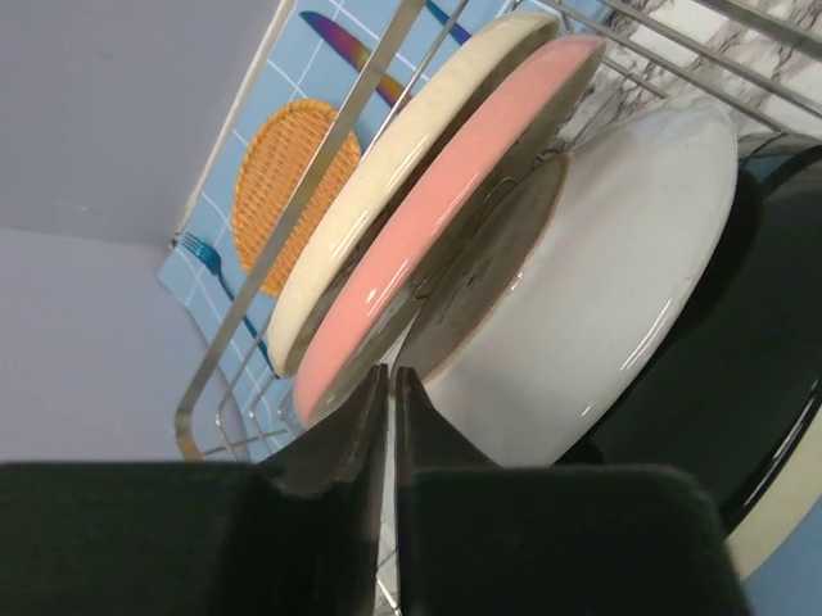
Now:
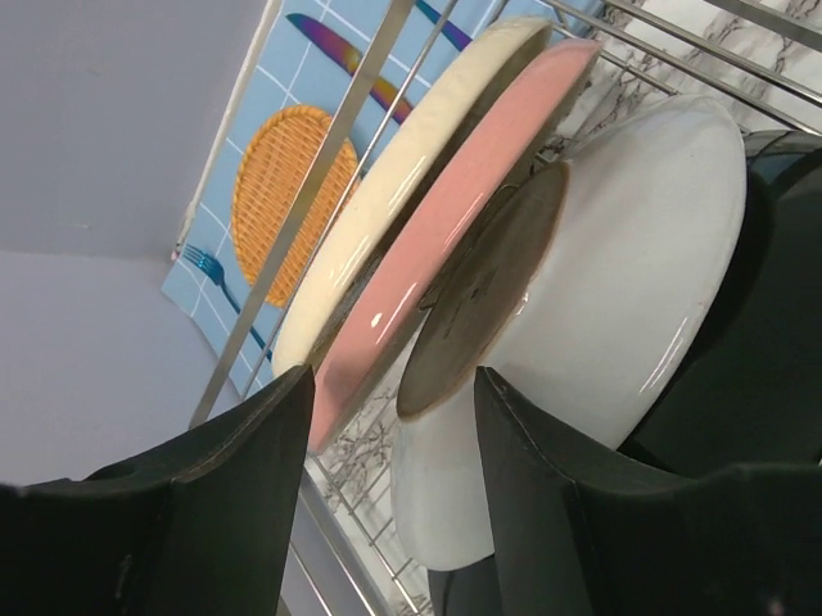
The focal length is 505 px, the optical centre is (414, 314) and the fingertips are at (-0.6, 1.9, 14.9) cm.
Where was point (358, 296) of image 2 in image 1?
[356, 264]
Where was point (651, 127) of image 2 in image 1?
[649, 123]
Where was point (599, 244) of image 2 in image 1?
[593, 226]
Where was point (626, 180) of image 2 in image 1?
[622, 167]
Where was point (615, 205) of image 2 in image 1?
[611, 191]
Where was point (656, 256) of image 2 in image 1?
[649, 236]
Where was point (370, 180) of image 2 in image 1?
[375, 153]
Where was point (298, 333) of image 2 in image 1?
[295, 298]
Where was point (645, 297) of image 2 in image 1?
[636, 275]
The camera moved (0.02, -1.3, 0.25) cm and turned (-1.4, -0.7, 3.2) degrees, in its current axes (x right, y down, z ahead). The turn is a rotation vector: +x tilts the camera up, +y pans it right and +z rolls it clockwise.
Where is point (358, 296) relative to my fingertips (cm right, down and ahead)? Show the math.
Match in image 1: (356, 264)
Lens distortion: small
Corrected for the turn = (356, 264) rotated by (1.4, 0.7, -3.2) degrees = (359, 255)
Disparity in y = 255 - 296 = -41 px
Pixels from centre = 255 - 314 = -59 px
Depth = (focal length × move down - pixels from centre × move ahead) / disparity = (505 × (-1.3) - (-59) × 0.25) / (-41) = (-656.5 - (-14.75)) / (-41) = -641.75 / (-41) = 15.7 cm
Right of the camera = (x - centre x) × depth / focal length = (358 - 414) × 15.7 / 505 = -1.7 cm
Down from the camera = (y - centre y) × depth / focal length = (296 - 314) × 15.7 / 505 = -0.6 cm
Offset = (right, down, depth) - fingertips = (-1.7, -0.6, 15.7) - (-0.6, 1.9, 14.9) = (-1.1, -2.5, 0.8) cm
If I closed now, would that point be between the fingertips? no
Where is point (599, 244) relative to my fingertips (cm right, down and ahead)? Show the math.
Match in image 1: (593, 226)
Lens distortion: small
Corrected for the turn = (593, 226) rotated by (1.4, 0.7, -3.2) degrees = (595, 203)
Disparity in y = 203 - 244 = -41 px
Pixels from centre = 203 - 314 = -111 px
Depth = (focal length × move down - pixels from centre × move ahead) / disparity = (505 × (-1.3) - (-111) × 0.25) / (-41) = (-656.5 - (-27.75)) / (-41) = -628.75 / (-41) = 15.3 cm
Right of the camera = (x - centre x) × depth / focal length = (599 - 414) × 15.3 / 505 = 5.6 cm
Down from the camera = (y - centre y) × depth / focal length = (244 - 314) × 15.3 / 505 = -2.1 cm
Offset = (right, down, depth) - fingertips = (5.6, -2.1, 15.3) - (-0.6, 1.9, 14.9) = (6.2, -4.0, 0.4) cm
If I closed now, would that point be between the fingertips? no
